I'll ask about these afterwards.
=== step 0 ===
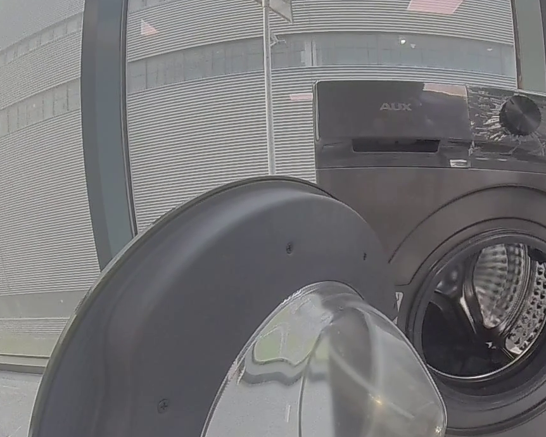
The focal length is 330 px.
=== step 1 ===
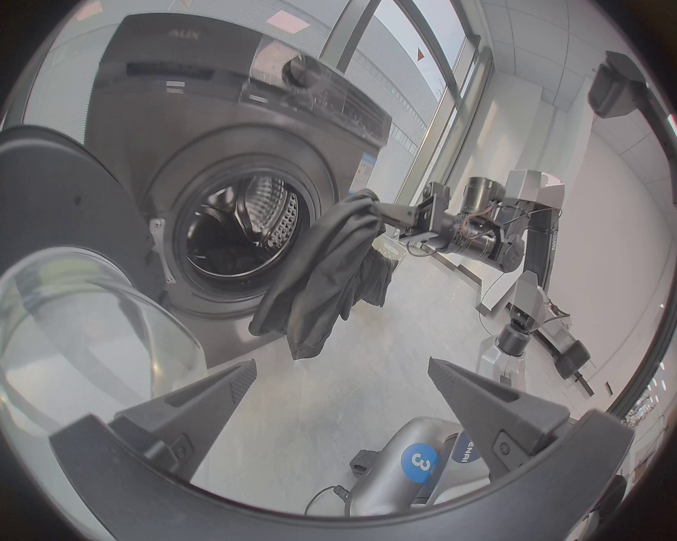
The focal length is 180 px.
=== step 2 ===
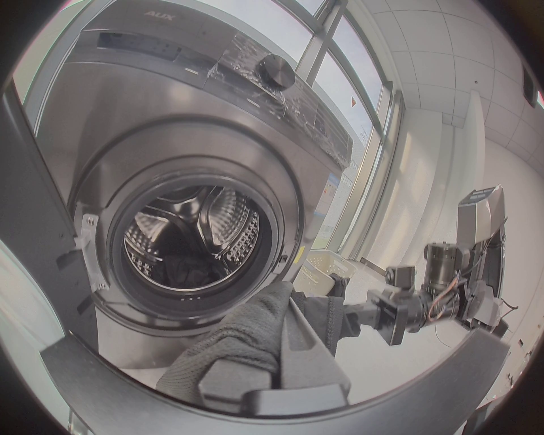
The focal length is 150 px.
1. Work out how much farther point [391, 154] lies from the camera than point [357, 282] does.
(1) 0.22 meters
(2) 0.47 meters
(1) 0.22 meters
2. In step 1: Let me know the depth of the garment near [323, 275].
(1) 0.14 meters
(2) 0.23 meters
(2) 0.23 meters
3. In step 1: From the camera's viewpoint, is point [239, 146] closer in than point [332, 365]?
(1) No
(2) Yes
(2) Yes
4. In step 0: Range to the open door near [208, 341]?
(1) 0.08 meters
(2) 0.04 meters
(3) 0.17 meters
(3) 0.17 meters
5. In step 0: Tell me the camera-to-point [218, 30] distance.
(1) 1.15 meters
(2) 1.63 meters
(1) 1.15 meters
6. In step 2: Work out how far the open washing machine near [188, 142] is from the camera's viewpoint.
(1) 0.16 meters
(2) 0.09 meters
(1) 0.16 meters
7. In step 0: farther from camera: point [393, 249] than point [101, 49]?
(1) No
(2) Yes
(1) No
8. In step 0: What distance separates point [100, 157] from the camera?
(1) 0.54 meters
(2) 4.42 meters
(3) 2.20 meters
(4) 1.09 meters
(4) 1.09 meters
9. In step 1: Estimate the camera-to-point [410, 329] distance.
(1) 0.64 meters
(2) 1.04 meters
(2) 1.04 meters
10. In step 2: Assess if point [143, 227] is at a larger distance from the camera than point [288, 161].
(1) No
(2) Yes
(2) Yes
